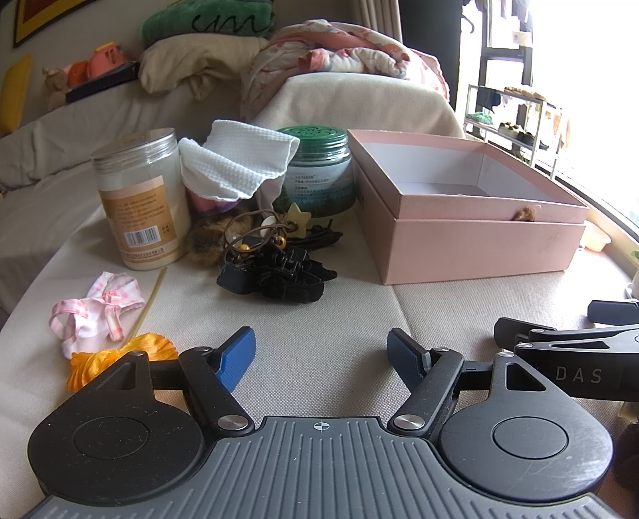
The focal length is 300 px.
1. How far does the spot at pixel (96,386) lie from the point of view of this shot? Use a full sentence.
The spot at pixel (96,386) is at a depth of 6.2 cm.
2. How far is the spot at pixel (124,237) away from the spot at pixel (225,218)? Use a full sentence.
The straight-line distance between the spot at pixel (124,237) and the spot at pixel (225,218) is 8.6 cm.
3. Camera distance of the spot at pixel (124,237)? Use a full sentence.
The range from the camera to the spot at pixel (124,237) is 19.7 cm.
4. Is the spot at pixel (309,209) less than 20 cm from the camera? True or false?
false
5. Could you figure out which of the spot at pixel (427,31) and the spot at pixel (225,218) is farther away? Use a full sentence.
Out of the spot at pixel (427,31) and the spot at pixel (225,218), the one further from the camera is the spot at pixel (427,31).
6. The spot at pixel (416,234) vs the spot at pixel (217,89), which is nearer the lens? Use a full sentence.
Of the spot at pixel (416,234) and the spot at pixel (217,89), the camera is closer to the spot at pixel (416,234).
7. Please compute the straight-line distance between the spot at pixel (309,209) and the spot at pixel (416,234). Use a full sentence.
The straight-line distance between the spot at pixel (309,209) and the spot at pixel (416,234) is 9.9 cm.
